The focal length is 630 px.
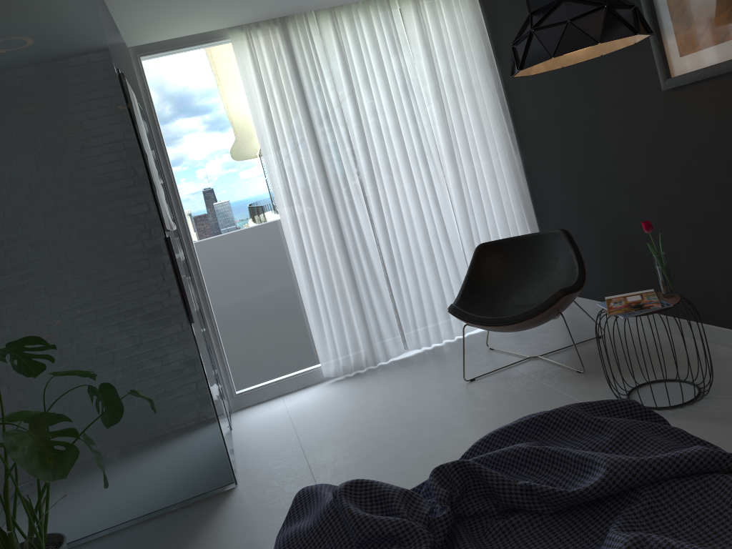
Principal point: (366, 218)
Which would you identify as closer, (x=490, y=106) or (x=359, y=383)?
(x=359, y=383)

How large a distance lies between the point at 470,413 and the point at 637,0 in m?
2.24

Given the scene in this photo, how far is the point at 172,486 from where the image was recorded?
3.03 metres

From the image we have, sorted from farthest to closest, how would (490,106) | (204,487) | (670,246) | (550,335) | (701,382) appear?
(490,106)
(550,335)
(670,246)
(204,487)
(701,382)

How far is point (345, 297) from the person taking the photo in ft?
14.3

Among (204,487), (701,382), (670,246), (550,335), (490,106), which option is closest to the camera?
(701,382)

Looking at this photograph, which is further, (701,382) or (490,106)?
(490,106)

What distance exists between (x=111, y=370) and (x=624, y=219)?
2.91 m

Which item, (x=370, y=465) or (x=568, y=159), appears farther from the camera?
(x=568, y=159)

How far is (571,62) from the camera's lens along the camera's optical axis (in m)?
3.03

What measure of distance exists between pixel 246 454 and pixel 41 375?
46.0 inches

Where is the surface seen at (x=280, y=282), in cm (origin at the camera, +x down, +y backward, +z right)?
(45, -441, -60)

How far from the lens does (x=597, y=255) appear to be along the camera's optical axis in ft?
13.5

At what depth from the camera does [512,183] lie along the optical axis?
4.67 metres

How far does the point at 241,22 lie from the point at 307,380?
2451mm

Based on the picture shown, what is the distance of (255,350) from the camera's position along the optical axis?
437 cm

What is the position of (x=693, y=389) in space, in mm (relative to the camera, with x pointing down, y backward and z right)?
(771, -2845, 1473)

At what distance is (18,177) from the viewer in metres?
2.88

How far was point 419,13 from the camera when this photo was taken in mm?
4470

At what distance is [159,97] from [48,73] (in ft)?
4.34

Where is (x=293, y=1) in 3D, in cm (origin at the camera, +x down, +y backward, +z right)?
(-135, -395, -45)

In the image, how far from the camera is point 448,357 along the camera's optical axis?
4.21 meters

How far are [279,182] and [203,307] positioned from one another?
985 mm
